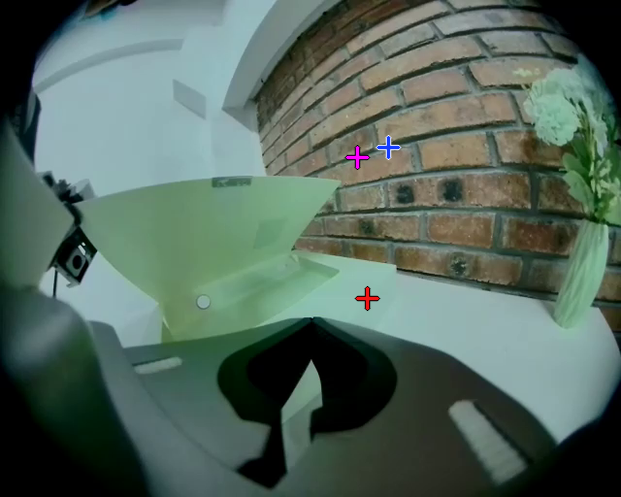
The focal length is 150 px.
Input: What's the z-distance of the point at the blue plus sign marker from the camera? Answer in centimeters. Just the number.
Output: 20.7
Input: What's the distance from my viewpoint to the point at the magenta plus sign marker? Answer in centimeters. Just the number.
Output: 25.9
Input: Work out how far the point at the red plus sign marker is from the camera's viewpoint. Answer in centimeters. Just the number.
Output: 14.6
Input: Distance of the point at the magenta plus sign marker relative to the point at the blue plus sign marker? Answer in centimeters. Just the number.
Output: 6.7
